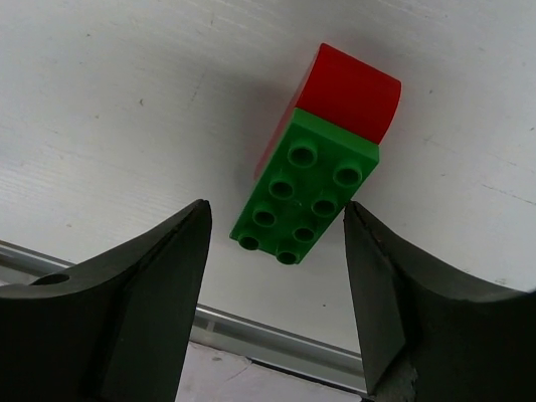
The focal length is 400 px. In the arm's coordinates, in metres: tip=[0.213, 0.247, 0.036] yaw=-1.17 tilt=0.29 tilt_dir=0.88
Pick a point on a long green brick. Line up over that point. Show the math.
Long green brick: at (319, 165)
Where the gripper would land: (277, 210)
Gap right in the picture ≈ 0.015 m
Gap up in the picture ≈ 0.025 m
Picture right, in the arm's axes = (cos(yaw), sin(yaw)) = (cos(-1.17), sin(-1.17)) = (0.390, -0.921)
Picture up, in the arm's axes = (-sin(yaw), cos(yaw)) = (0.921, 0.390)
Move = gap right * picture right + gap up * picture up = 0.015 * (0.390, -0.921) + 0.025 * (0.921, 0.390) = (0.029, -0.004) m
Target = tip + move = (0.213, 0.247) + (0.029, -0.004) = (0.242, 0.243) m
Length of the move = sqrt(0.029^2 + (-0.004)^2) = 0.029 m
Lined up before the move (within 0.02 m)? 0.029 >= 0.02, so no
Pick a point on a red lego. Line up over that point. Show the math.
Red lego: at (344, 90)
Where the gripper would land: (277, 210)
Gap right in the picture ≈ 0.021 m
Gap up in the picture ≈ 0.045 m
Picture right, in the arm's axes = (cos(yaw), sin(yaw)) = (cos(-1.17), sin(-1.17)) = (0.390, -0.921)
Picture up, in the arm's axes = (-sin(yaw), cos(yaw)) = (0.921, 0.390)
Move = gap right * picture right + gap up * picture up = 0.021 * (0.390, -0.921) + 0.045 * (0.921, 0.390) = (0.050, -0.002) m
Target = tip + move = (0.213, 0.247) + (0.050, -0.002) = (0.263, 0.245) m
Length of the move = sqrt(0.050^2 + (-0.002)^2) = 0.050 m
Lined up before the move (within 0.02 m)? 0.050 >= 0.02, so no
